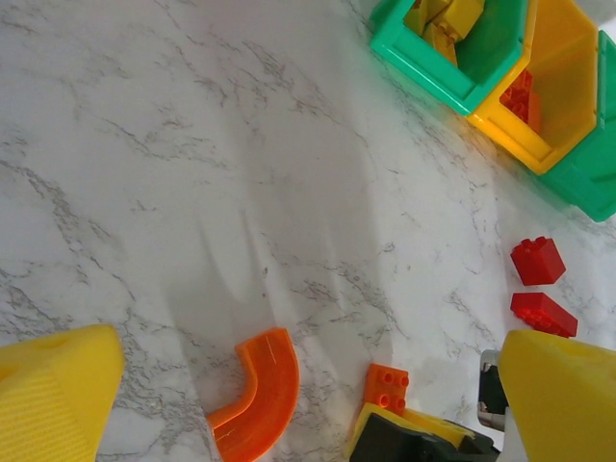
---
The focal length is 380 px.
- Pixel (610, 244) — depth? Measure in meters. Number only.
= 0.512
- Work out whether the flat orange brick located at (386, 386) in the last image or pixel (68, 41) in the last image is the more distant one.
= flat orange brick located at (386, 386) in the last image
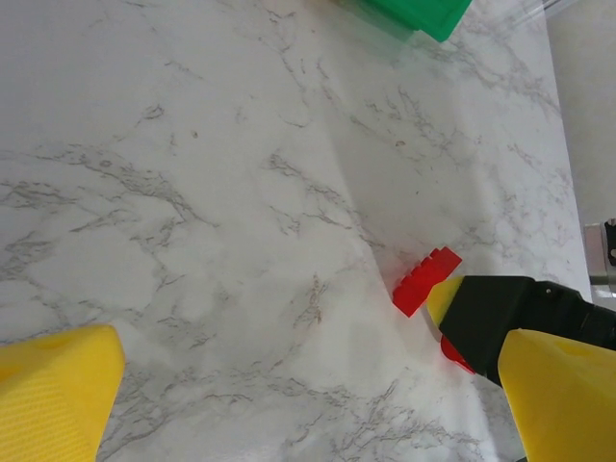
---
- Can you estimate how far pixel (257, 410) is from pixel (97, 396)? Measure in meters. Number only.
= 0.164
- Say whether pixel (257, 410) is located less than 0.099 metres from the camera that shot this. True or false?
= false
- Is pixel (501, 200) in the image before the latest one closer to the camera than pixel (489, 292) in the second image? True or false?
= false
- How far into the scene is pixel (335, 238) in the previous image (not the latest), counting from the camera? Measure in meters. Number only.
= 0.301
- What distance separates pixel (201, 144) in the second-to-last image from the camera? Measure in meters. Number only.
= 0.261
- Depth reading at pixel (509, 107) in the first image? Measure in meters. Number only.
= 0.421
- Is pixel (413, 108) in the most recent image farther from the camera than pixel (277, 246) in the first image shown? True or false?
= true
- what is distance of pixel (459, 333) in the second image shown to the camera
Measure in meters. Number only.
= 0.215
